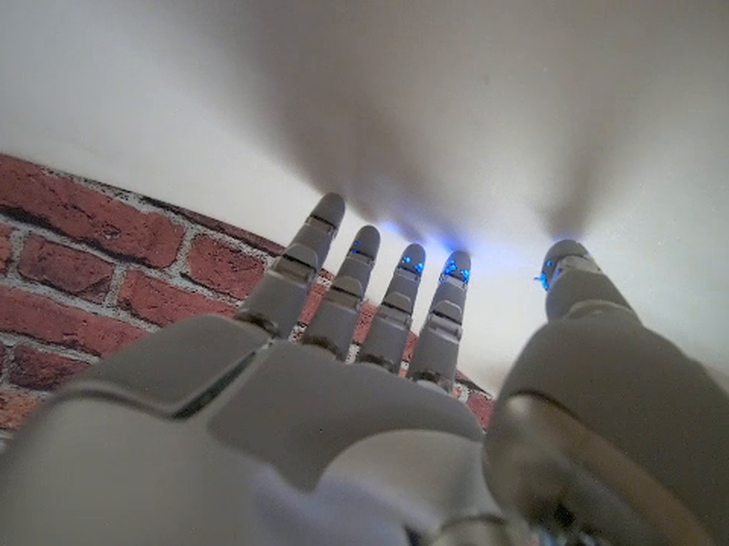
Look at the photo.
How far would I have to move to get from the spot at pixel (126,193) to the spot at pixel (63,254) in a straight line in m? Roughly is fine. 0.10 meters
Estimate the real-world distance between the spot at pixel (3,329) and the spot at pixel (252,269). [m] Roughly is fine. 0.29 meters
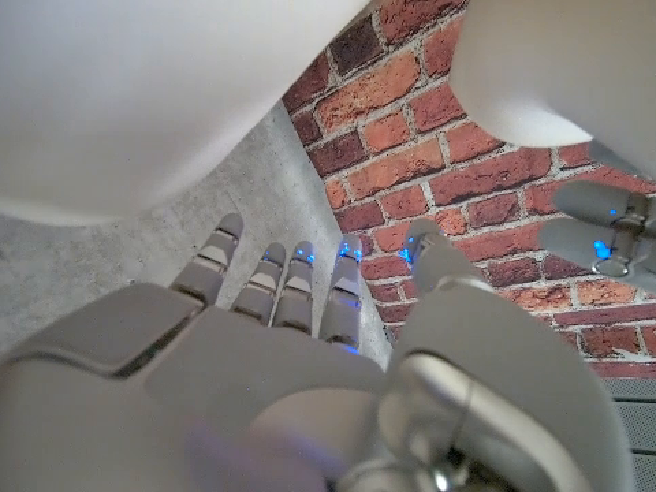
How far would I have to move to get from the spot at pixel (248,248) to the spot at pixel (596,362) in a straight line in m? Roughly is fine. 0.76 meters
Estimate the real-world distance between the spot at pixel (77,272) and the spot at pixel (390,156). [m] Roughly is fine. 0.52 meters
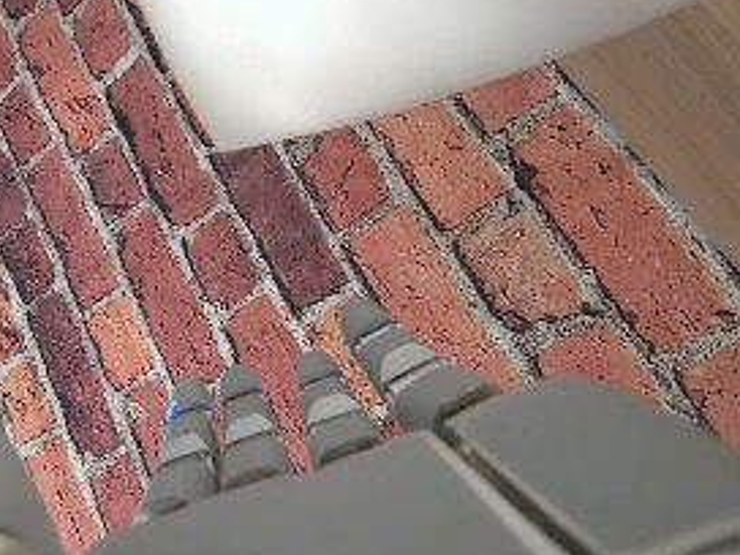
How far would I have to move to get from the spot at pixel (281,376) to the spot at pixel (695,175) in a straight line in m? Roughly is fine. 0.32 meters
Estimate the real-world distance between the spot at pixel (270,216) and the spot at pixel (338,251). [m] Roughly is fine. 0.07 meters
